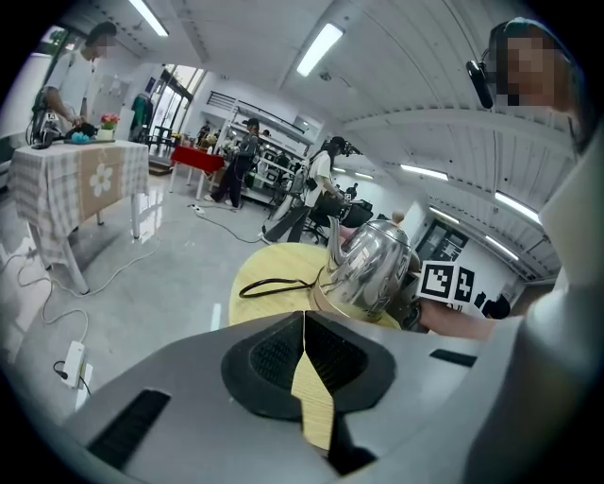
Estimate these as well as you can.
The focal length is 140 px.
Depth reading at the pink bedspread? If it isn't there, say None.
None
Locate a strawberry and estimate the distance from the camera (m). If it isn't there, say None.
None
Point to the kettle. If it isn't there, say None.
[373, 265]
